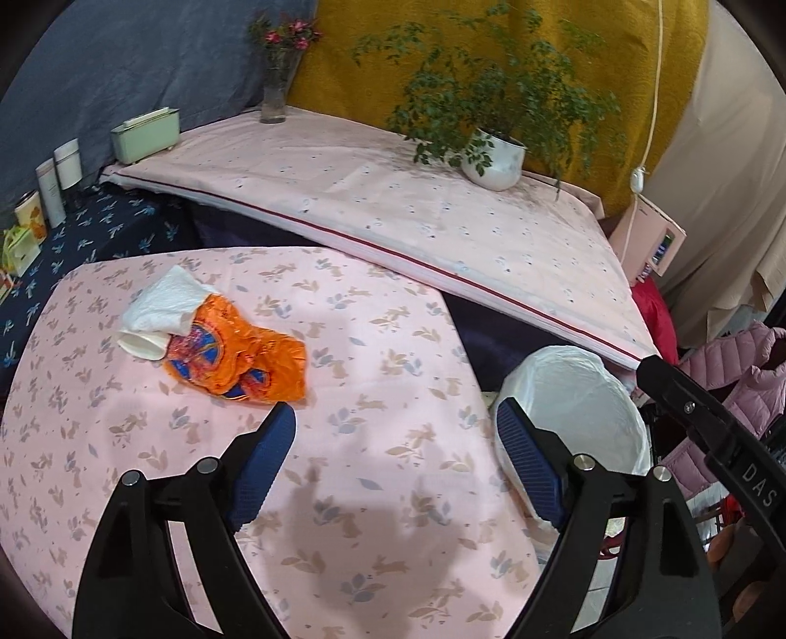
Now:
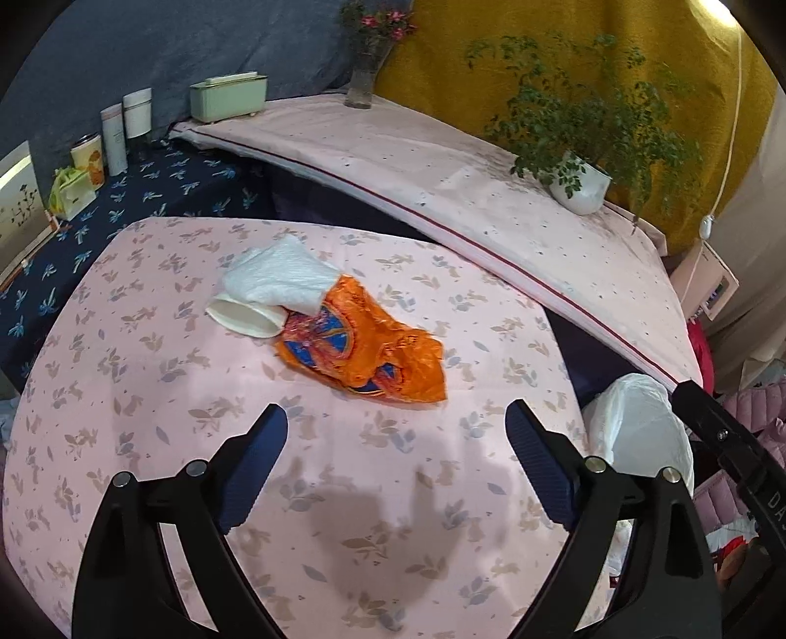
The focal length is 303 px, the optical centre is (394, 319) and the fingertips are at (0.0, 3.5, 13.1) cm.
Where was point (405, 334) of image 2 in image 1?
[264, 341]
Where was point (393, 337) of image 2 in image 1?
[249, 345]
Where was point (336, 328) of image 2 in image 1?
[209, 343]
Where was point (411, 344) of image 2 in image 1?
[270, 349]
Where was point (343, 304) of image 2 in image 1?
[214, 320]
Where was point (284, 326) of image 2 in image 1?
[167, 347]
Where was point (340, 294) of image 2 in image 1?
[211, 312]
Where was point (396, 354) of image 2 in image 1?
[260, 360]
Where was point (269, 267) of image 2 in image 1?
[151, 299]
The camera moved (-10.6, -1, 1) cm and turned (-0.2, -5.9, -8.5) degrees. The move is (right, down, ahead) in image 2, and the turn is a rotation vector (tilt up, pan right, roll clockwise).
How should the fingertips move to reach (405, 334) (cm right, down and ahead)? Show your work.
Same point in image 1: (264, 341)
Lens distortion: too large to triangulate
Depth: about 27.3 cm
Right of the camera = (x - centre x) * depth / focal length = (405 - 394) * 27.3 / 303 = 1.0 cm
Down from the camera = (y - centre y) * depth / focal length = (334 - 319) * 27.3 / 303 = 1.4 cm
From the fingertips = (right, down, depth) - fingertips = (1.0, 1.4, 27.3) - (0.0, 3.5, 13.1) = (1.0, -2.1, 14.2) cm
Between the fingers? no
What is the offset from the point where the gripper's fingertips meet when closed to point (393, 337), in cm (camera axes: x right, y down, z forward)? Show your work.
Same point in image 1: (249, 345)
Lens distortion: too large to triangulate
Depth: about 25.9 cm
Right of the camera = (x - centre x) * depth / focal length = (393 - 394) * 25.9 / 303 = -0.1 cm
Down from the camera = (y - centre y) * depth / focal length = (337 - 319) * 25.9 / 303 = 1.5 cm
From the fingertips = (right, down, depth) - fingertips = (-0.1, 1.5, 25.9) - (0.0, 3.5, 13.1) = (-0.1, -2.0, 12.8) cm
Between the fingers? no
